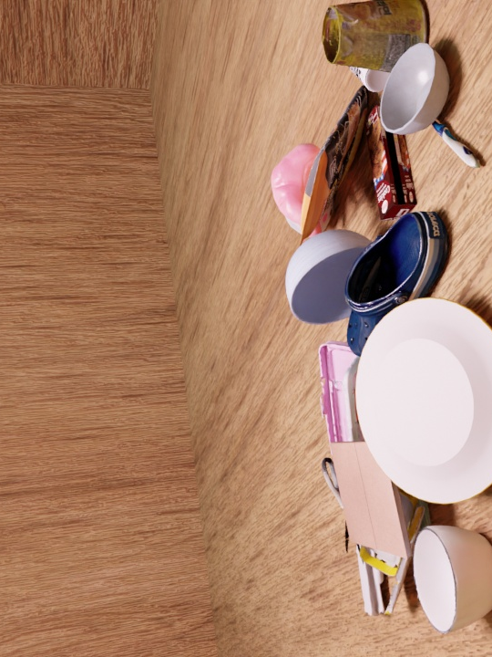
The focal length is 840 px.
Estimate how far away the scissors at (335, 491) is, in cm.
125.0
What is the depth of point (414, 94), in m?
0.954
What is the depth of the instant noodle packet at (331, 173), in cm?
116.8
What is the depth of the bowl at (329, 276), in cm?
115.2
